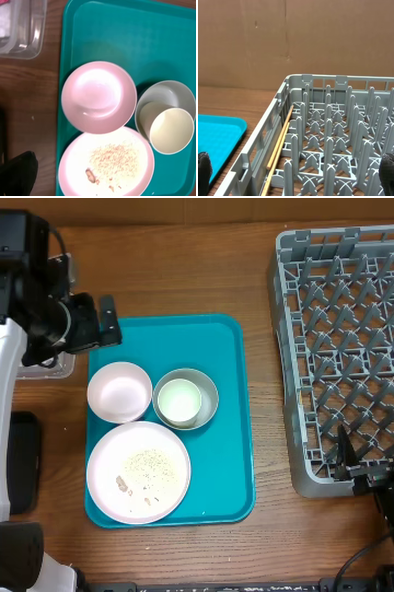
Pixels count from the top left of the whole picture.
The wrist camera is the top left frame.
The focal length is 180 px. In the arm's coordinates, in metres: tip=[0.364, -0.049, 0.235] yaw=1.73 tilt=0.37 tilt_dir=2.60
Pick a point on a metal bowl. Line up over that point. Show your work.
Metal bowl: pixel (166, 93)
Going straight down, the gripper lands at: (90, 95)
Gap right in the image ≈ 0.144 m
Gap up in the image ≈ 0.000 m
Image right, in the arm's axes = (cos(yaw), sin(yaw)) = (cos(1.73), sin(1.73)) = (-0.159, 0.987)
Image up, in the arm's axes = (-sin(yaw), cos(yaw)) = (-0.987, -0.159)
Move = gap right × image right + gap up × image up = 0.144 × (-0.159, 0.987) + 0.000 × (-0.987, -0.159) = (-0.023, 0.142) m
New position = tip + move = (0.364, -0.049) + (-0.023, 0.142) = (0.341, 0.093) m
Distance to move = √((-0.023)² + 0.142²) = 0.144 m
Lined up before the move (within 0.02 m)? 0.144 ≥ 0.02, so no
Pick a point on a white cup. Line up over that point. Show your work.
White cup: pixel (171, 131)
Going straight down, the gripper lands at: (90, 95)
Gap right in the image ≈ 0.132 m
Gap up in the image ≈ -0.057 m
Image right, in the arm's axes = (cos(yaw), sin(yaw)) = (cos(1.73), sin(1.73)) = (-0.159, 0.987)
Image up, in the arm's axes = (-sin(yaw), cos(yaw)) = (-0.987, -0.159)
Move = gap right × image right + gap up × image up = 0.132 × (-0.159, 0.987) + (-0.057) × (-0.987, -0.159) = (0.035, 0.139) m
New position = tip + move = (0.364, -0.049) + (0.035, 0.139) = (0.399, 0.090) m
Distance to move = √(0.035² + 0.139²) = 0.143 m
Lined up before the move (within 0.02 m)? 0.143 ≥ 0.02, so no
